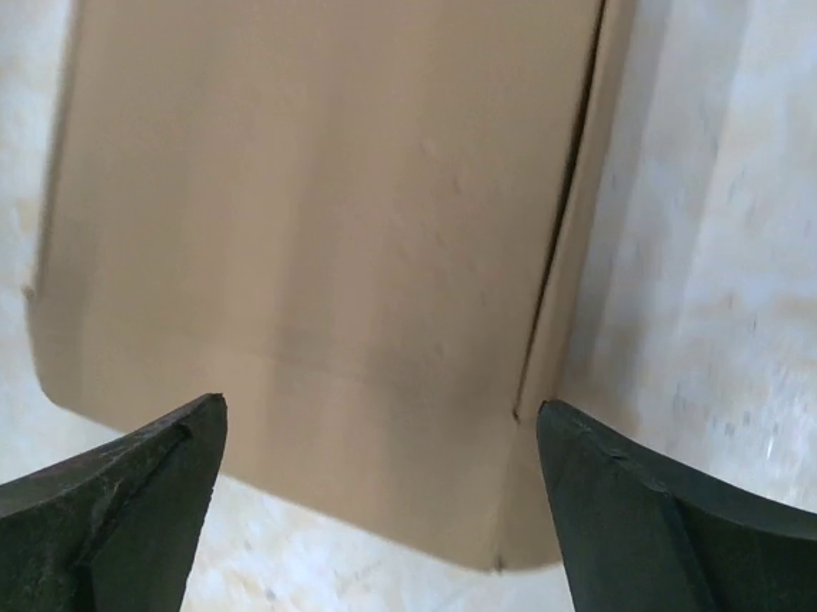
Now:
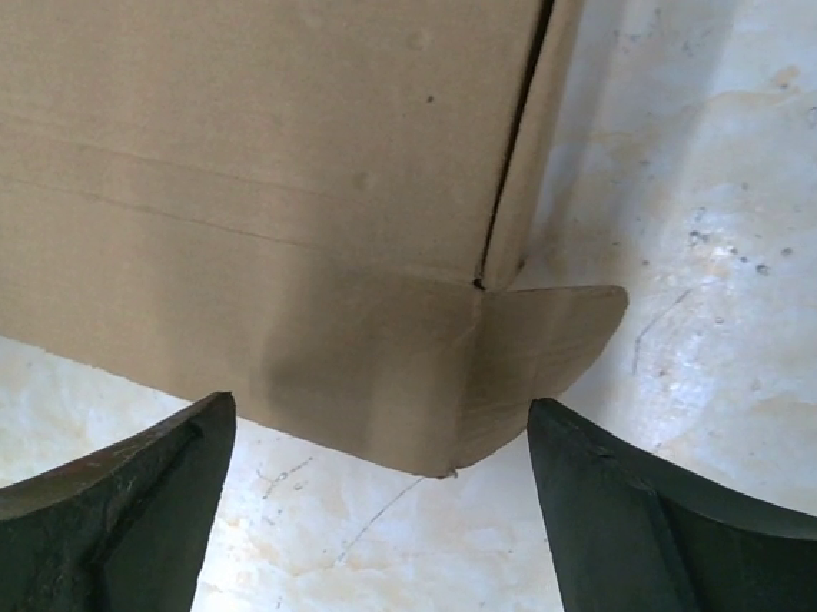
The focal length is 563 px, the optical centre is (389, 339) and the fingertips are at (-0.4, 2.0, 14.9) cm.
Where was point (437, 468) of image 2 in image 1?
[482, 559]
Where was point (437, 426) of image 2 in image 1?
[482, 518]
